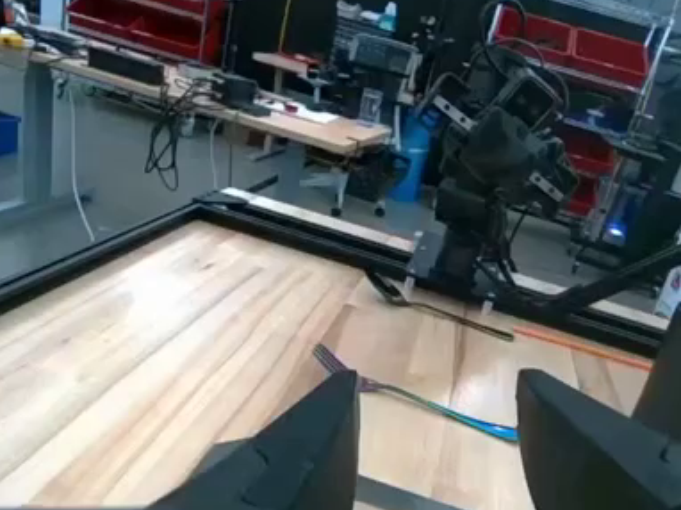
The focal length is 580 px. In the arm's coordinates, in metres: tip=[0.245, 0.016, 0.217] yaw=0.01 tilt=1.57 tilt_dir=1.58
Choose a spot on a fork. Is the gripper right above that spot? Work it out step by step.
Fork: at (505, 434)
Where the gripper would land: below the picture
Error right in the picture ≈ 0.148 m
Error up in the picture ≈ 0.342 m
Picture right, in the arm's axes = (cos(yaw), sin(yaw)) = (cos(0.01), sin(0.01)) = (1.000, 0.010)
Picture up, in the arm's axes = (-sin(yaw), cos(yaw)) = (-0.010, 1.000)
Move = error right * picture right + error up * picture up = 0.148 * (1.000, 0.010) + 0.342 * (-0.010, 1.000) = (0.145, 0.343) m
Target = tip + move = (0.245, 0.016) + (0.145, 0.343) = (0.390, 0.359) m
Length of the move = sqrt(0.145^2 + 0.343^2) = 0.372 m
Lined up (within 0.02 m)? 0.372 >= 0.02, so no
